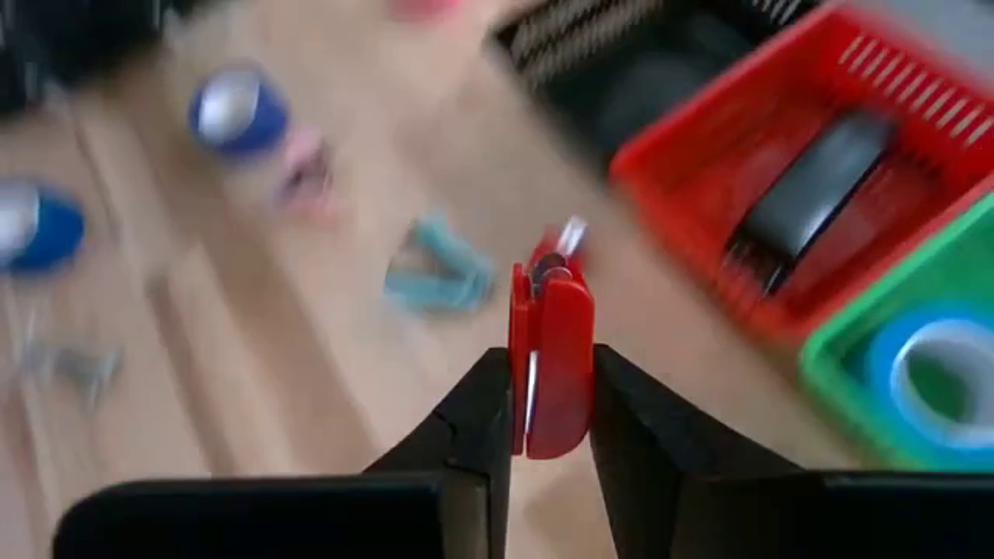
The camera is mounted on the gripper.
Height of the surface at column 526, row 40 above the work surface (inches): 1.7
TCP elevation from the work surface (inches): 6.0
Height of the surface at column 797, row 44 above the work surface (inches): 2.1
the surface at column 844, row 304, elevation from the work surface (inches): 2.4
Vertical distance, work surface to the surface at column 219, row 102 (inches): 0.8
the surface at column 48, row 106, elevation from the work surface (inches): 0.0
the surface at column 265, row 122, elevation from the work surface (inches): 0.6
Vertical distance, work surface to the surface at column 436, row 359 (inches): 0.0
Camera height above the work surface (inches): 10.2
